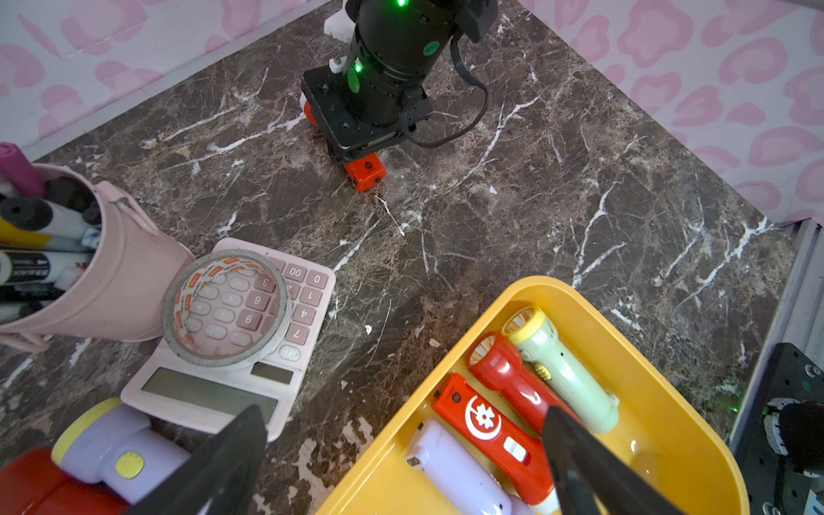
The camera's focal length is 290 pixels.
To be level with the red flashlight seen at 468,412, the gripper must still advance 10.1 centimetres.
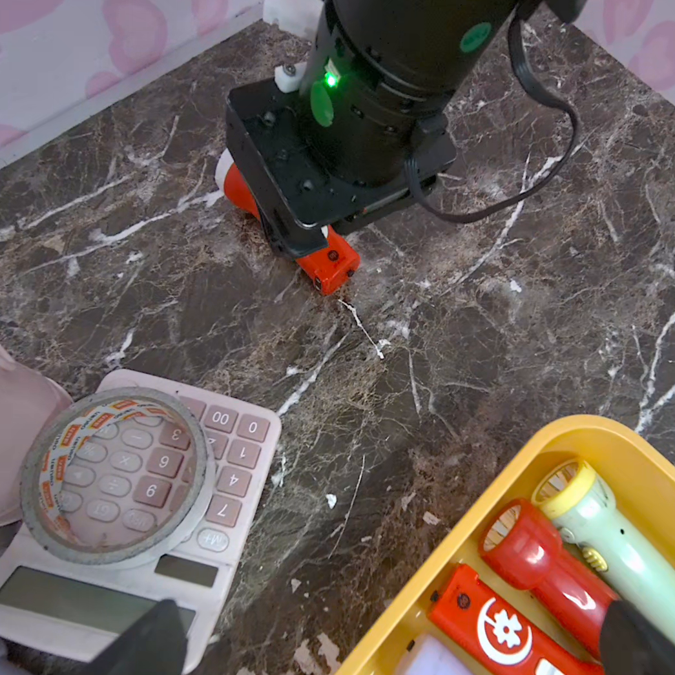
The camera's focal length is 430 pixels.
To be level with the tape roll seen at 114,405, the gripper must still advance 15.6 centimetres.
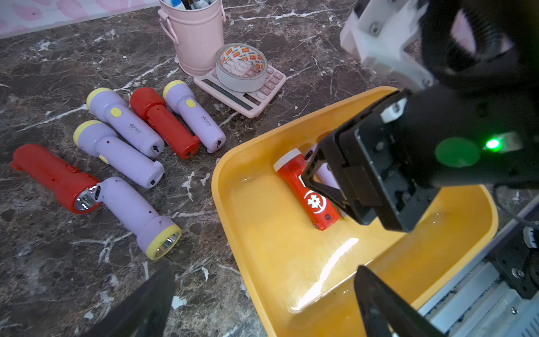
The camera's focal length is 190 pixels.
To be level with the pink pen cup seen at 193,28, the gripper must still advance 27.9 centimetres.
